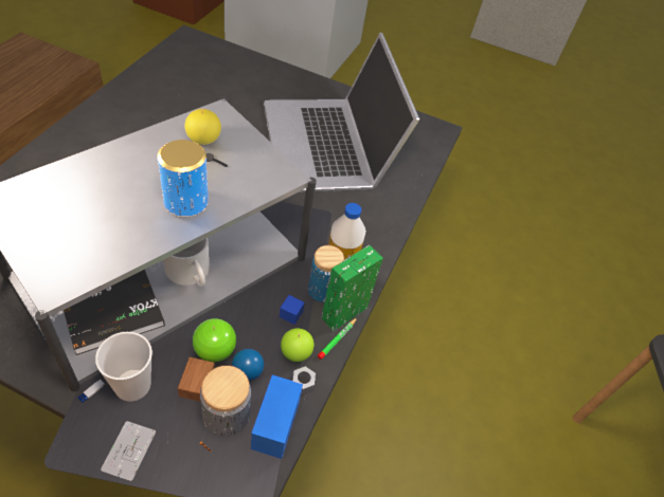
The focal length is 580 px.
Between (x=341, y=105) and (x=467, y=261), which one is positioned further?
(x=467, y=261)

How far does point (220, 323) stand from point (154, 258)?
19.1 centimetres

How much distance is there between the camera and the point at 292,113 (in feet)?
5.006

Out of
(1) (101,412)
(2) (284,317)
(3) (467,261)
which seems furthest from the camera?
(3) (467,261)

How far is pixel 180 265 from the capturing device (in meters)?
1.090

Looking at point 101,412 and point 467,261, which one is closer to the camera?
point 101,412

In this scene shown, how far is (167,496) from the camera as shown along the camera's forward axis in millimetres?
1502

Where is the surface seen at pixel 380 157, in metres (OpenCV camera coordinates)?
(0.114, -0.215, 1.371)

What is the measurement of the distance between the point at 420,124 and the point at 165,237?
88.7cm

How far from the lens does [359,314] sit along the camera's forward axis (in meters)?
1.164

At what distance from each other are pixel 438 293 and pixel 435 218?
362mm

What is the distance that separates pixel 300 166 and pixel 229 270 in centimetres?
35.6

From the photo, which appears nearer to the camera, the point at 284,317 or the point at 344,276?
the point at 344,276

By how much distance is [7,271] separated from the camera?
1.087 metres

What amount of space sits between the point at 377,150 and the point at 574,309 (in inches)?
43.66

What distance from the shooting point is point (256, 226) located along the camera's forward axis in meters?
1.257

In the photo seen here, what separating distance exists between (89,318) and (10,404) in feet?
2.577

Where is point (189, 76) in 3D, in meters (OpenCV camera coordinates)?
(-0.393, -0.473, 1.591)

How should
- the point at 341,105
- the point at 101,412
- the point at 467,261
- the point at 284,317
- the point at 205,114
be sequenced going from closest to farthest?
the point at 101,412 → the point at 205,114 → the point at 284,317 → the point at 341,105 → the point at 467,261

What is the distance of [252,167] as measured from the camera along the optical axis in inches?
41.80

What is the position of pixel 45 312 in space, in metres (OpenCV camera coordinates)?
(-0.409, 0.091, 0.818)

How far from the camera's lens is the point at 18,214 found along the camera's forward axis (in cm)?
92.4

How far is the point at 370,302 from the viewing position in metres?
1.185
